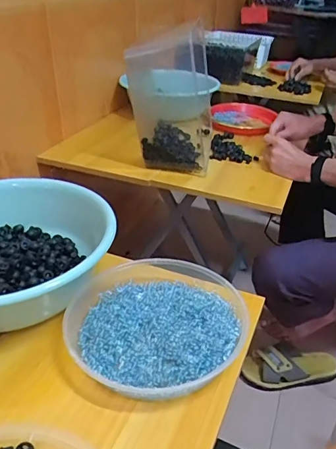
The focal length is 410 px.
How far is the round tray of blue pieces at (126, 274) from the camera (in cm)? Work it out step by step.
Edge pixels: (62, 329), (248, 329)
Physical span ≈ 24.9 cm
Apparent span = 248 - 62 = 186 px
Depth = focal length * physical span / apparent span = 410 * 24.9 / 186 = 54.9 cm
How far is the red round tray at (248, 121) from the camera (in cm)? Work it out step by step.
Edge pixels: (210, 108), (276, 116)
Physical span ≈ 19.8 cm
Apparent span = sqrt((276 - 210)^2 + (116 - 108)^2) = 66 px
Depth = focal length * physical span / apparent span = 410 * 19.8 / 66 = 123.0 cm
